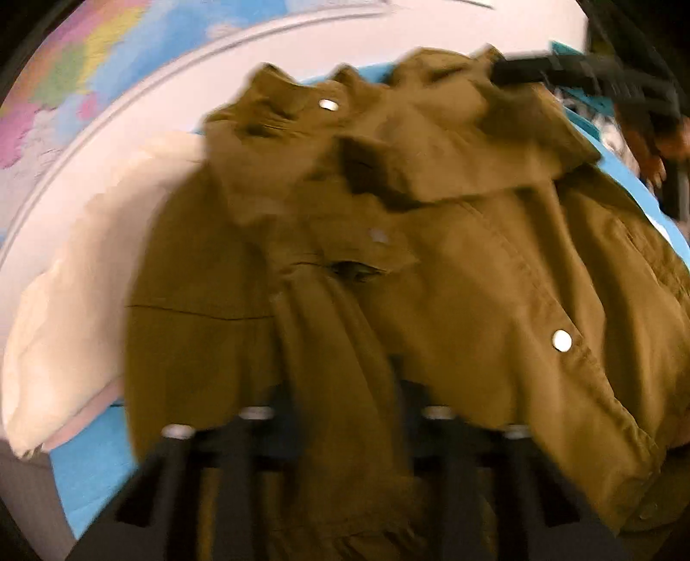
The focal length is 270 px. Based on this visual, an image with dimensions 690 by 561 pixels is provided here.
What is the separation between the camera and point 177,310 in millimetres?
116

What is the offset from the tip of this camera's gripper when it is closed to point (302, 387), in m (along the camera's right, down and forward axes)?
(-0.016, 0.001, -0.037)

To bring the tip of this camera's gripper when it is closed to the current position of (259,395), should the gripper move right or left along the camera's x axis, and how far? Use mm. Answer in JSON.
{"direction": "left", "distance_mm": 35}

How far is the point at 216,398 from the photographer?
9.6cm

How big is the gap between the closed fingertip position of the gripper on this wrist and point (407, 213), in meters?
0.091

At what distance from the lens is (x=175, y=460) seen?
0.051 meters

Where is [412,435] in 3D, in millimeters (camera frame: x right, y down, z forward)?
(20, 43, 70)

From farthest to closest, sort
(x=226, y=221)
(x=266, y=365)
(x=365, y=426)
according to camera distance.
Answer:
1. (x=226, y=221)
2. (x=266, y=365)
3. (x=365, y=426)

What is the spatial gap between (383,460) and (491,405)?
5.7 centimetres

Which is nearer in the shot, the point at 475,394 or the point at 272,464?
the point at 272,464

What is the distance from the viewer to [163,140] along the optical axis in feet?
0.770

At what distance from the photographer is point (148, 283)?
120mm

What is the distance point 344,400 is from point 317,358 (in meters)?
0.019

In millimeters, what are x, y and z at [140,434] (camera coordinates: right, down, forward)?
(-94, 65, 80)

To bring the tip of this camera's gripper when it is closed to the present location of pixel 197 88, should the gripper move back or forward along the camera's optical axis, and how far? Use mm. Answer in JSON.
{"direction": "forward", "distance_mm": 83}

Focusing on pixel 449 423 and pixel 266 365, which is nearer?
pixel 449 423

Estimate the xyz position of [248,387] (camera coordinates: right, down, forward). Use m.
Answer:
(-0.041, 0.039, 0.100)

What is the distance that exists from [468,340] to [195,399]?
126 millimetres

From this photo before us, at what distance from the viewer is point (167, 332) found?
109mm

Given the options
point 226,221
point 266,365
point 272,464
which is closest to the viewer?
point 272,464

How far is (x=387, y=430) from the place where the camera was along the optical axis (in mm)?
82

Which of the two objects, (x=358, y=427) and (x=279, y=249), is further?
(x=279, y=249)

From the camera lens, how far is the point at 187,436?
0.200 feet

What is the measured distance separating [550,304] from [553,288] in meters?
0.018

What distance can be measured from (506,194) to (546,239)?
0.046 metres

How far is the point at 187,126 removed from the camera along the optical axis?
24.2 cm

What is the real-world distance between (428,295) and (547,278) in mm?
93
